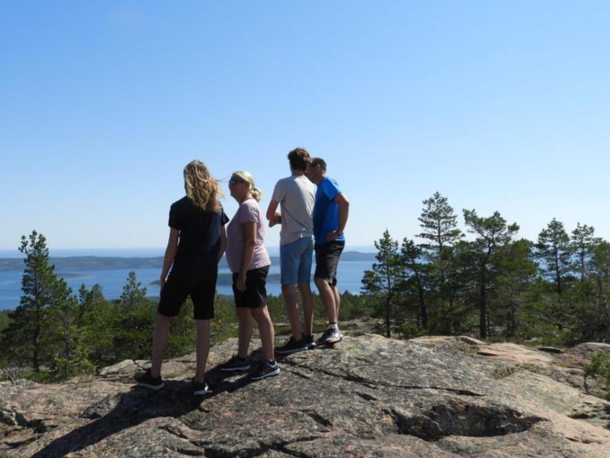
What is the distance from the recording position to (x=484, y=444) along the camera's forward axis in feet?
17.8

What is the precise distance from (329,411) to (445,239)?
29.1 metres

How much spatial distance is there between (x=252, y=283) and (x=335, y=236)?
65.3 inches

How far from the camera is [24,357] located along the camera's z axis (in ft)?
107

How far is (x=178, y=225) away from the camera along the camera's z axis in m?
5.28

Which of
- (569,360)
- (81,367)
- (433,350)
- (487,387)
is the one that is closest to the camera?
(487,387)

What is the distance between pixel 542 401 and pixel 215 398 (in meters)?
5.21

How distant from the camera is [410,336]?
87.2 ft

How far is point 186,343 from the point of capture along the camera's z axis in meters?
30.7

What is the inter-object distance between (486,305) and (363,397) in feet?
88.4

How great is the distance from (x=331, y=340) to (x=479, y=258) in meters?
24.5

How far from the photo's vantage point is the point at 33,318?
28880 mm

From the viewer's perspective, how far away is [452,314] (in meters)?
29.2

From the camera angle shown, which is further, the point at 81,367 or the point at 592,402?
the point at 81,367

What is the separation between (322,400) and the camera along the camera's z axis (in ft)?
18.9

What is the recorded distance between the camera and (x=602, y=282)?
103 ft

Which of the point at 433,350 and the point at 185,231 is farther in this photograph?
the point at 433,350

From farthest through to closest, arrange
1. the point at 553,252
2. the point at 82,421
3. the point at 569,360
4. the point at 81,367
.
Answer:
the point at 553,252, the point at 81,367, the point at 569,360, the point at 82,421

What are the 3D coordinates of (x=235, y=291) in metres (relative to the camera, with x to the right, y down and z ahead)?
(-0.97, 0.86, 5.94)

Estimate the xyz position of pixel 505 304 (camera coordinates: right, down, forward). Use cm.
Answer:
(1327, 513, 3151)

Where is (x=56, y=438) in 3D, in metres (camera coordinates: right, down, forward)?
(-3.20, 2.70, 5.24)

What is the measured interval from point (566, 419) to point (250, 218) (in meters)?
5.21

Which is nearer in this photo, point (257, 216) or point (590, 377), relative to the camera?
point (257, 216)
